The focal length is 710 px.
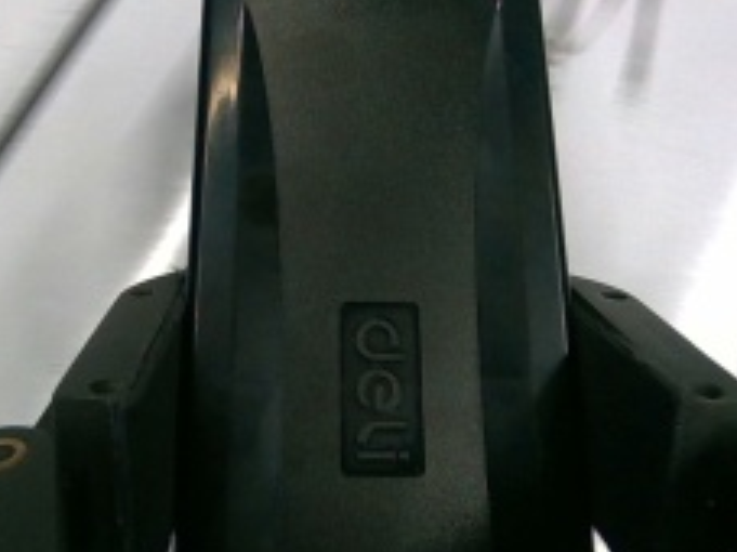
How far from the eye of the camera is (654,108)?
0.13 meters

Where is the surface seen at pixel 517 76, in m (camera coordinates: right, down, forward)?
(0.018, -0.025, 0.089)

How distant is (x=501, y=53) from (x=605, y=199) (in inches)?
1.90

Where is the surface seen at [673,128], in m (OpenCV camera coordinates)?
(0.055, -0.027, 0.132)

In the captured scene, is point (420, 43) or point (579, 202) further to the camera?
point (579, 202)

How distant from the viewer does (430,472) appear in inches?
3.03

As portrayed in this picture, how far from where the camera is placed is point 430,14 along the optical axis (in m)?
0.09

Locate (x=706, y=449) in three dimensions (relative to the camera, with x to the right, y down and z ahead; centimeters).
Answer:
(3.0, 1.6, 6.6)

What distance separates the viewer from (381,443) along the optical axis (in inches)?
3.04

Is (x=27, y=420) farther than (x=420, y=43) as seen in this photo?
Yes

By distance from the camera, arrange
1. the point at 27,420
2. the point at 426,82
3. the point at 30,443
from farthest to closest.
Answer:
the point at 27,420, the point at 426,82, the point at 30,443

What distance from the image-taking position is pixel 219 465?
0.08 m

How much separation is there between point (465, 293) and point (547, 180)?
1.7 centimetres

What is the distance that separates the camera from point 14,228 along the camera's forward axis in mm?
124

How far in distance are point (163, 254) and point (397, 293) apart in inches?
2.29

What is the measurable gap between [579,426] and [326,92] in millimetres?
49

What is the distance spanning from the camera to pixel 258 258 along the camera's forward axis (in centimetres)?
8.1

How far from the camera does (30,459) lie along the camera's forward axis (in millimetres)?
61

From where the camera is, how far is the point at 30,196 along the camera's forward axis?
4.95 inches

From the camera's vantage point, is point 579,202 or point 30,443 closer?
point 30,443

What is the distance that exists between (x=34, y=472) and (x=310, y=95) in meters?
0.05

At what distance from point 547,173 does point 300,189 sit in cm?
3.0

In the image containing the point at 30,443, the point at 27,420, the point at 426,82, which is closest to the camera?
the point at 30,443
